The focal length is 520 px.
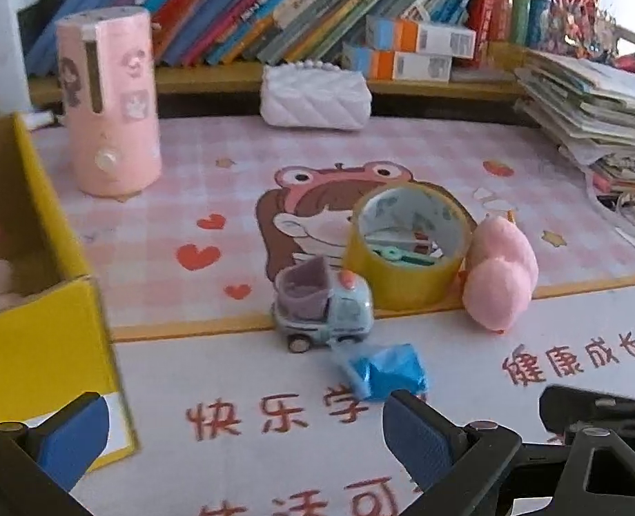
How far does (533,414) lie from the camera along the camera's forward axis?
281 millimetres

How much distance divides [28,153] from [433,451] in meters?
0.265

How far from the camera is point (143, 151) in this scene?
424 mm

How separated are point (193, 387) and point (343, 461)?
0.093m

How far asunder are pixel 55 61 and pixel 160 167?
0.287 metres

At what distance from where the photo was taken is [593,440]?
3.41 inches

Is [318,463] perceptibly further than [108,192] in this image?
No

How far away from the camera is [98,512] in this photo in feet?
0.673

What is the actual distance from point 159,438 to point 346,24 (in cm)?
57.8

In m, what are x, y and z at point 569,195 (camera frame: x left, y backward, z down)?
(-0.279, -0.519, -0.069)

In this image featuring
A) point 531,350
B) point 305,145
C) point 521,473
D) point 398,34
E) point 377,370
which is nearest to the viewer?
point 521,473

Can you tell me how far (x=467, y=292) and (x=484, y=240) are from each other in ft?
0.125

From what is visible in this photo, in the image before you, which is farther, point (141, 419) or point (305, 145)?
point (305, 145)

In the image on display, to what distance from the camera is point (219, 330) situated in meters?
0.313

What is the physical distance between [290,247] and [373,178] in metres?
0.147

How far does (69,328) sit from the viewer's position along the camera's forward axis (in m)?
0.172

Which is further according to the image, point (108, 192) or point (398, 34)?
point (398, 34)

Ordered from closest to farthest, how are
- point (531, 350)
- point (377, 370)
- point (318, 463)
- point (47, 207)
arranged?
point (47, 207) < point (318, 463) < point (377, 370) < point (531, 350)

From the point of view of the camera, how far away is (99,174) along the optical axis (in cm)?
41.6

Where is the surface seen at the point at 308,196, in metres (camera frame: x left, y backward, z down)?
(0.007, -0.457, -0.054)

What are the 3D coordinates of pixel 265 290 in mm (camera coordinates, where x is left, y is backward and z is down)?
(35, -349, 22)

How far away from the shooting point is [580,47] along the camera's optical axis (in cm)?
66.9

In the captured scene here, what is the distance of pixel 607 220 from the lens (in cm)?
48.6
